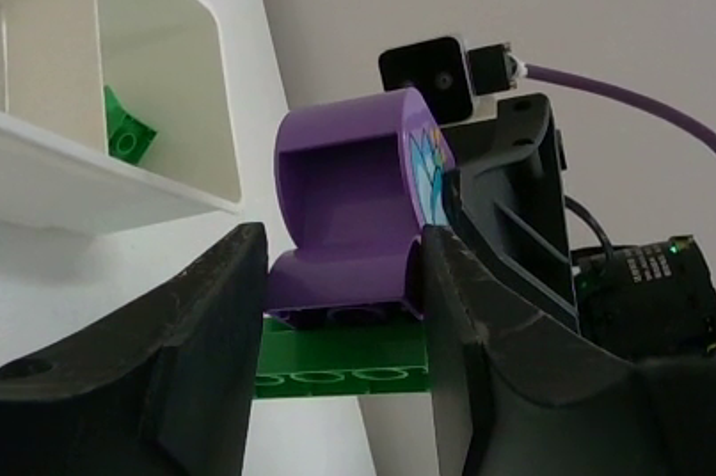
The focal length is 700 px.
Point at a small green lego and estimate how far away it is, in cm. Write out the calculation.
Position in the image: (331, 361)
Edge pixels: (342, 327), (342, 395)
Size in the image = 395 − 327 = 68 px
Physical size ≈ 1.5 cm
Distance from the camera = focal length × physical size / size in the image = 700 × 1.5 / 68 = 15.4 cm
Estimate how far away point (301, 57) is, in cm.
86.1
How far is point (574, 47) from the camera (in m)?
0.769
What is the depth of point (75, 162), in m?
0.284
